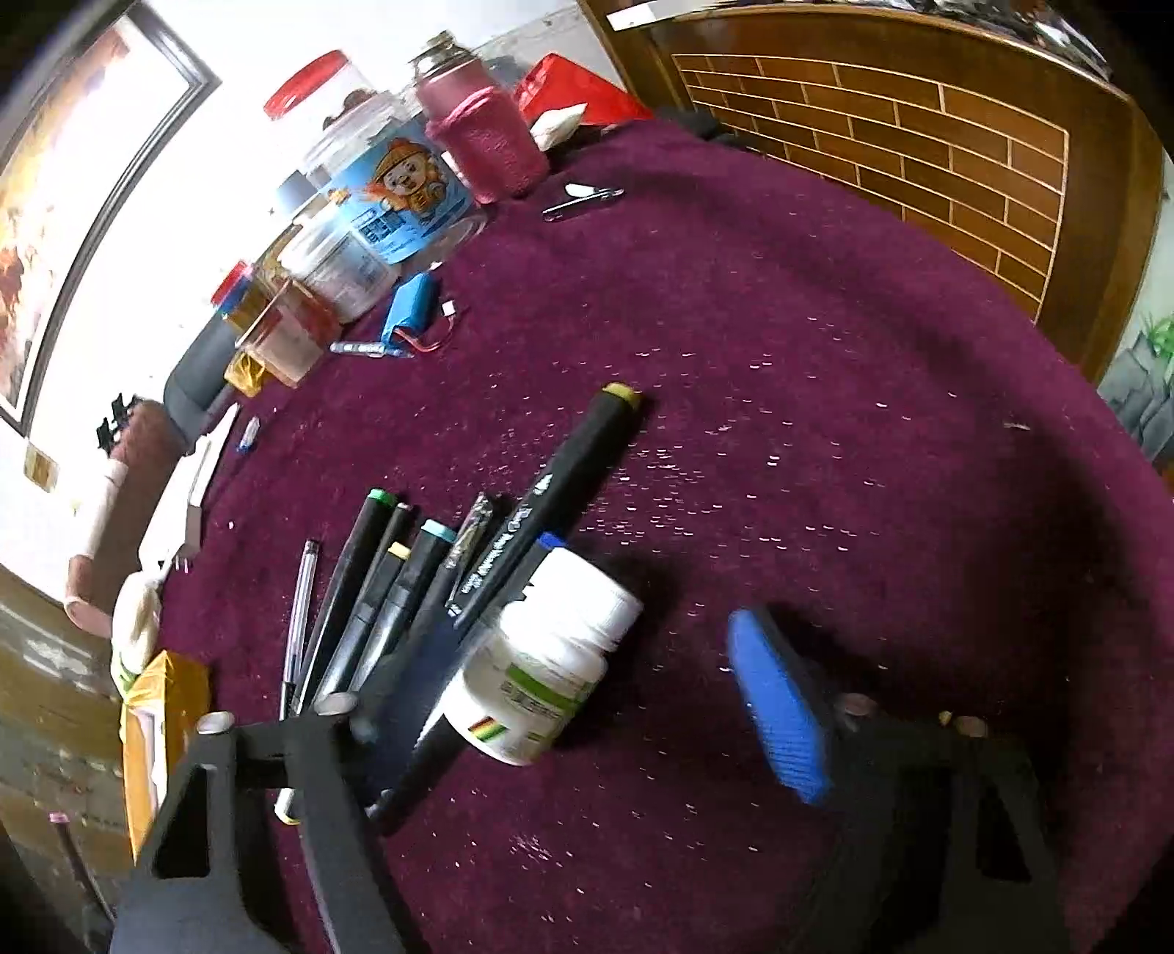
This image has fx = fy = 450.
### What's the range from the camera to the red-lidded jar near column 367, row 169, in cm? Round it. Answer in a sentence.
Relative to the camera, the red-lidded jar near column 367, row 169 sits at a depth of 24 cm.

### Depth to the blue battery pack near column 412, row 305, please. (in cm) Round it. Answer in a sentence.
From the lens, the blue battery pack near column 412, row 305 is about 28 cm away.

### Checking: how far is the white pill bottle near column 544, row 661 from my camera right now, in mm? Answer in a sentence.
Looking through the camera, the white pill bottle near column 544, row 661 is about 110 mm away.

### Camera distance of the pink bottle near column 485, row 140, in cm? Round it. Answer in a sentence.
The camera is separated from the pink bottle near column 485, row 140 by 28 cm.

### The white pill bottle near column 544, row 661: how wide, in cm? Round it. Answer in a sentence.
The true width of the white pill bottle near column 544, row 661 is 3 cm.

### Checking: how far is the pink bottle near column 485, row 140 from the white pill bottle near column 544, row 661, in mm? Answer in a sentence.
The pink bottle near column 485, row 140 and the white pill bottle near column 544, row 661 are 391 mm apart.

